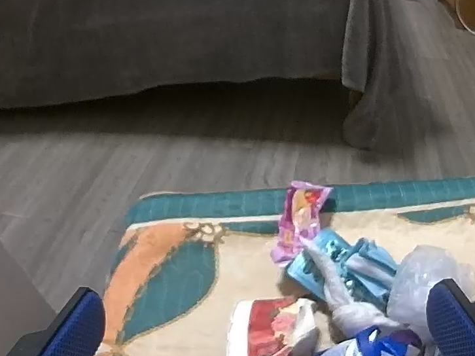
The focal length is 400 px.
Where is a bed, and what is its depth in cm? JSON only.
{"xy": [137, 6], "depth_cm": 88.6}
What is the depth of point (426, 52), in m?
1.346
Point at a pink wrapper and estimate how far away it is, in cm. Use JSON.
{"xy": [301, 219], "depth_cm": 43.1}
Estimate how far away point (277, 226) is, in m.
0.444
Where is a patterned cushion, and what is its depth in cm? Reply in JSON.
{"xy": [150, 301], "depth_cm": 38.3}
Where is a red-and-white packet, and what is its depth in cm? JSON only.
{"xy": [267, 330], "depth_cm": 32.5}
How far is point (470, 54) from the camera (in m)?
1.322
